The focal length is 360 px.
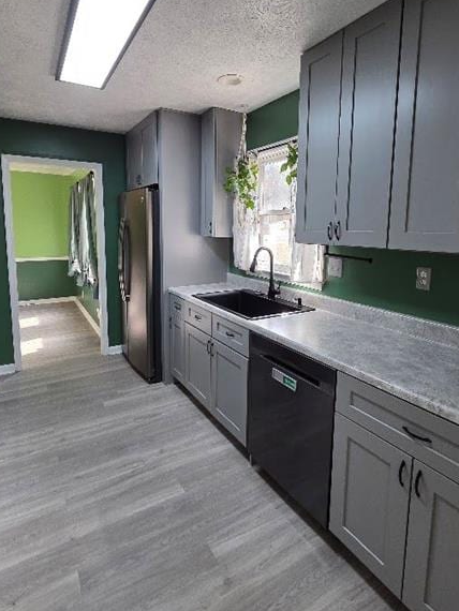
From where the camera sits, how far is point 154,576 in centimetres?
168

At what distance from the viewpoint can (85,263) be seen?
5.00 m

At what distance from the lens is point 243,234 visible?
10.2 feet

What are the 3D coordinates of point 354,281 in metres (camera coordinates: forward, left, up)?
(2.30, -0.78, 0.16)

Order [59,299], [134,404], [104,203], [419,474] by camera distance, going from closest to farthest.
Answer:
[419,474]
[134,404]
[104,203]
[59,299]

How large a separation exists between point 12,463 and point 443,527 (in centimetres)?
239

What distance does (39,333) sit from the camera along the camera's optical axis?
4969mm

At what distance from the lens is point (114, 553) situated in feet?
5.86

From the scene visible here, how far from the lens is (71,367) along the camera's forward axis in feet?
12.8

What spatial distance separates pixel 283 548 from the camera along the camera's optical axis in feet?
5.98

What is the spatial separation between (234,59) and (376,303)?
1.68 meters

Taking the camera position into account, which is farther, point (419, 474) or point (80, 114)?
point (80, 114)

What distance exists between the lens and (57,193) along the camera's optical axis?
6.37 m

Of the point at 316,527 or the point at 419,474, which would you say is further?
the point at 316,527

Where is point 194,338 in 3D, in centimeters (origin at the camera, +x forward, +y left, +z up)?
(293, 28, -25)

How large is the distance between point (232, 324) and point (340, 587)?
137 cm

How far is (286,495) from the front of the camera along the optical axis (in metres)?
2.16

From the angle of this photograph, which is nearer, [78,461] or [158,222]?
[78,461]

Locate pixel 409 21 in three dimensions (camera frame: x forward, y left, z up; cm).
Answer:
(144, -75, 119)

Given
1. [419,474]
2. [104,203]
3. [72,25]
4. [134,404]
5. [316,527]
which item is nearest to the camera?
[419,474]

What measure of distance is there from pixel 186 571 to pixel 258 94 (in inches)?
116

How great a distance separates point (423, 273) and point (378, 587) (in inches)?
56.0

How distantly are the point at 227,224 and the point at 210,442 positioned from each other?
1770mm
